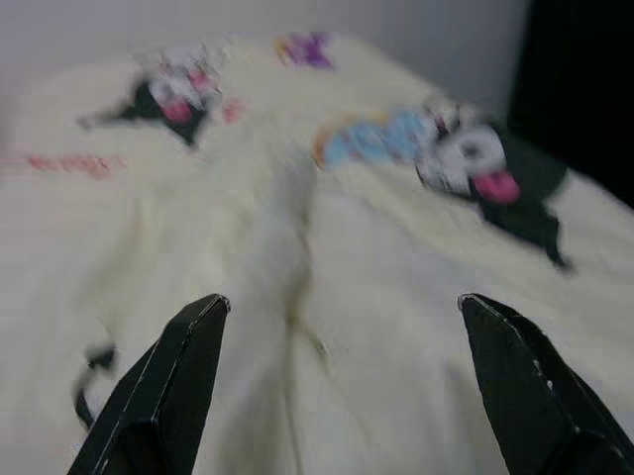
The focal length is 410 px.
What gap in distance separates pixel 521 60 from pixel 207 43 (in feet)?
2.197

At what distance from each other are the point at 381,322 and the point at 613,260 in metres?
0.209

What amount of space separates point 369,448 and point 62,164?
1.749 feet

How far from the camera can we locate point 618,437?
6.4cm

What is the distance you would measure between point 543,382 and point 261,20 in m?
0.814

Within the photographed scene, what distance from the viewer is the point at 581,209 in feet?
1.099

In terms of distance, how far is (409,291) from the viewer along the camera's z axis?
0.208 meters

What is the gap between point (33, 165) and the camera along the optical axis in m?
0.527

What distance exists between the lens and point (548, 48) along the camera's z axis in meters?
0.824

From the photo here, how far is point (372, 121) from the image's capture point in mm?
489

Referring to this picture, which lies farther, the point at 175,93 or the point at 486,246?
the point at 175,93

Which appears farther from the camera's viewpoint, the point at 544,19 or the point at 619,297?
the point at 544,19

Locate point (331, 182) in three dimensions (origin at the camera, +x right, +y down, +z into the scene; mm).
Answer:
(13, -52, 409)

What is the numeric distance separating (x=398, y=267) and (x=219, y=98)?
491 mm

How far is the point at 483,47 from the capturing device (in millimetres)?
929

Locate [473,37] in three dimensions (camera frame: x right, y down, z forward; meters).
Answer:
(0.349, -0.444, 0.905)

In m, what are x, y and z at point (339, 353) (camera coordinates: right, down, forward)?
(0.011, 0.060, 0.203)

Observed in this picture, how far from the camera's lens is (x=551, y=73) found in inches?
32.94

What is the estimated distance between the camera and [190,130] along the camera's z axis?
56.5 cm

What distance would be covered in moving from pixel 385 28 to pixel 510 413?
2.911 ft

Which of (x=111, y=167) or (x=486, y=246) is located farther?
(x=111, y=167)

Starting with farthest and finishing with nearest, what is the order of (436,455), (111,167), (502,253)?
(111,167), (502,253), (436,455)

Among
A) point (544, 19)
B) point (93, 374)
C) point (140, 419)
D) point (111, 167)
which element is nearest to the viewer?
point (140, 419)
